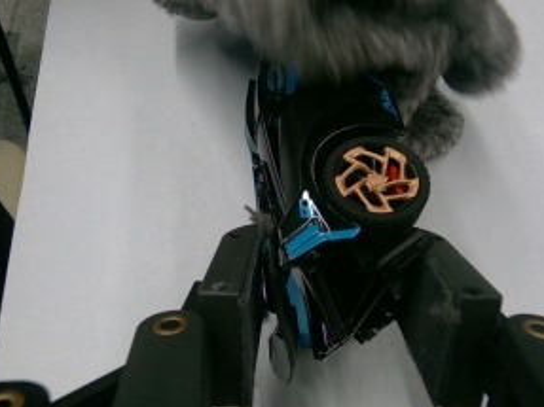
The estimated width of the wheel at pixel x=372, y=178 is 2.1 cm.
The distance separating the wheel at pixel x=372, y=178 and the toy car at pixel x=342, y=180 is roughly 0.6 cm.
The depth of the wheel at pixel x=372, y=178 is 8.0 cm.
